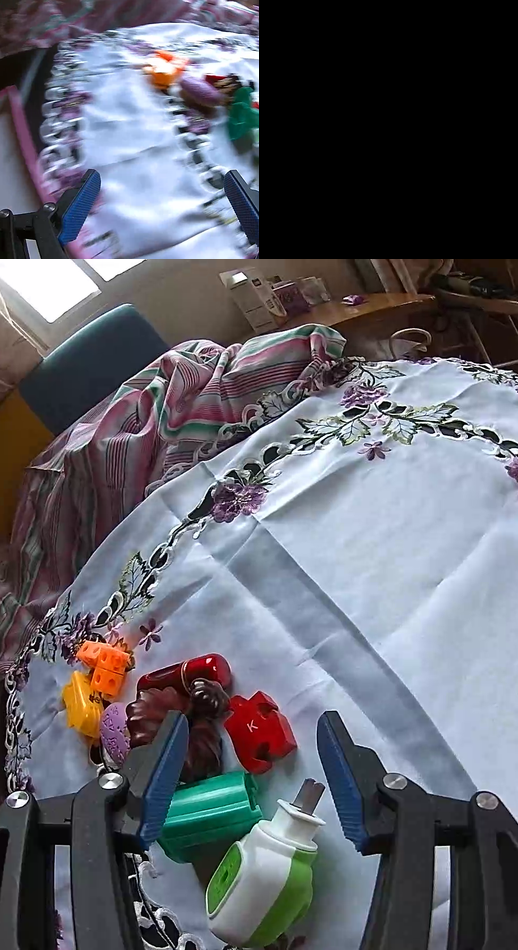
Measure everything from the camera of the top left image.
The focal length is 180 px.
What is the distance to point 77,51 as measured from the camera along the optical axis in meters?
0.35

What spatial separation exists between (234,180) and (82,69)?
0.30m

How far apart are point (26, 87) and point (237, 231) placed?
40.2 cm

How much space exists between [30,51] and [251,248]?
58.5cm

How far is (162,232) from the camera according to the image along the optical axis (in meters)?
0.15

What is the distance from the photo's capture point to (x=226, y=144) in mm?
215

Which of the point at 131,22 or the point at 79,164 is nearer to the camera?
the point at 79,164

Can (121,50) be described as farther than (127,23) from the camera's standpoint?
No

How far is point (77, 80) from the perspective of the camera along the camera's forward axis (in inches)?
11.39

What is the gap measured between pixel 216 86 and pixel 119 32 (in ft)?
0.93

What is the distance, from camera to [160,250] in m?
0.14

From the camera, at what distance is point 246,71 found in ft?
1.04

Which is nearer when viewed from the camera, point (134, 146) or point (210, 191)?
point (210, 191)

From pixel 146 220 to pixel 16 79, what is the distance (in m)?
0.37

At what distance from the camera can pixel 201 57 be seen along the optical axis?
336 mm

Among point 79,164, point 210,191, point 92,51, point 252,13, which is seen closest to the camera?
point 210,191

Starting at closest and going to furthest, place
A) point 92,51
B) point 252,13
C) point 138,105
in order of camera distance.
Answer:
1. point 138,105
2. point 92,51
3. point 252,13

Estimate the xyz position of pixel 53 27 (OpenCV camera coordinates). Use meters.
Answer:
(-0.275, -0.335, 0.486)

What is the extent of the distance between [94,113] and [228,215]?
0.22 meters

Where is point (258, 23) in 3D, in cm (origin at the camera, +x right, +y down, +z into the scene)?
(48.2, -41.6, 45.1)

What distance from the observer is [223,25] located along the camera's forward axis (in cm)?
44.5

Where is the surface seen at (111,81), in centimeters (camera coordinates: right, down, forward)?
(-3.2, -8.1, 29.0)

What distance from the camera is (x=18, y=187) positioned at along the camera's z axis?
0.587 feet
